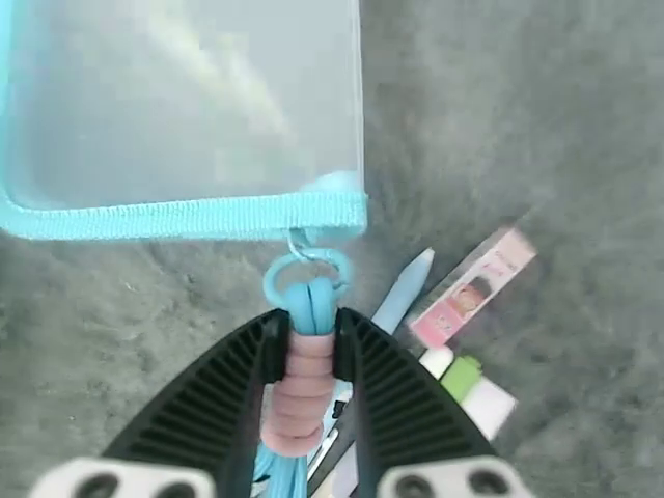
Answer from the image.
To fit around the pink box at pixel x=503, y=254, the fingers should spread 1.9 cm.
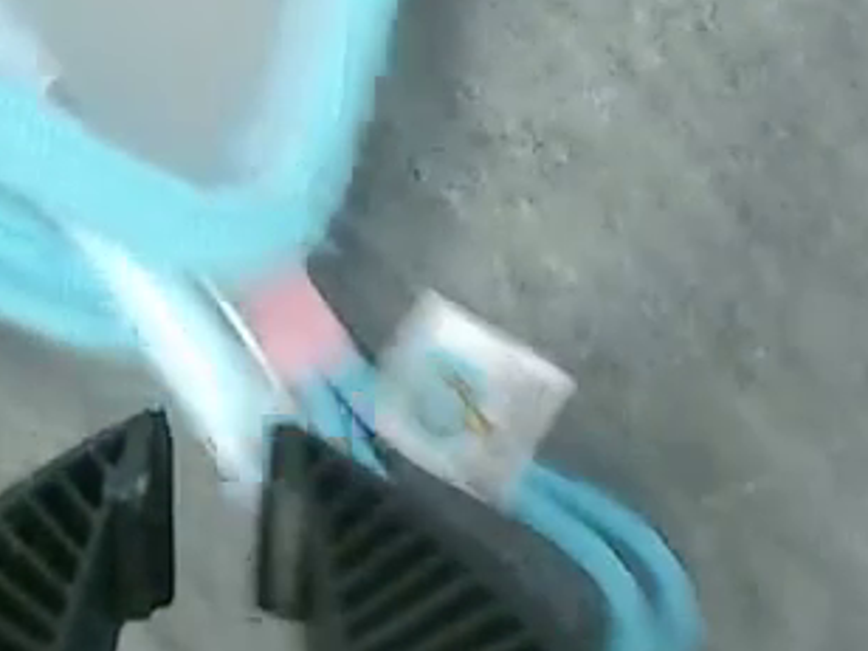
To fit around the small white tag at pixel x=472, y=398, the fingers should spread 3.3 cm.
